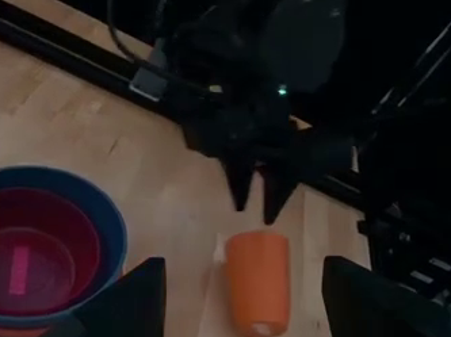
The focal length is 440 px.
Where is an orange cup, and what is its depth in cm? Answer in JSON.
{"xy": [258, 249], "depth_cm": 47.4}
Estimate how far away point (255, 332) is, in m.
0.46
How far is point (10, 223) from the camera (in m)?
0.40
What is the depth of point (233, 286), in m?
0.48
